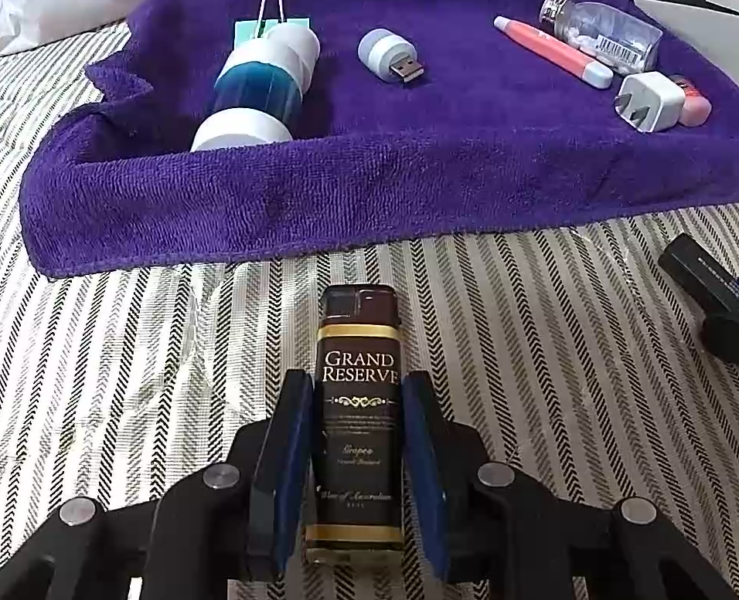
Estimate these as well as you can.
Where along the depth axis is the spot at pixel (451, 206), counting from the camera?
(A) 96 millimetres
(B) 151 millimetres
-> B
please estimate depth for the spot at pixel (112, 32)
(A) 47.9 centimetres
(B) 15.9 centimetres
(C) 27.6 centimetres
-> C
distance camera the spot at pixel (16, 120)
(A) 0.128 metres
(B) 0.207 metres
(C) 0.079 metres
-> B
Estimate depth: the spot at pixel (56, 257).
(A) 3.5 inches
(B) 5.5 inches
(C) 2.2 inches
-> B
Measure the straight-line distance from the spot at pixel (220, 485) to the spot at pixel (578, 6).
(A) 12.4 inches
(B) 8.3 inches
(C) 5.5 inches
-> A
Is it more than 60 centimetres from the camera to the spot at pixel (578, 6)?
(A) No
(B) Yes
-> A
